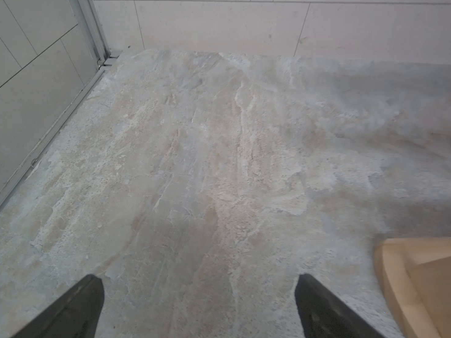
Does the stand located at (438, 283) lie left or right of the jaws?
Right
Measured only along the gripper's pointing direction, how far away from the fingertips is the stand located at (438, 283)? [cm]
2.5 cm
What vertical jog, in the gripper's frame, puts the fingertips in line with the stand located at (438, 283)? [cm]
Down by 3.8 cm
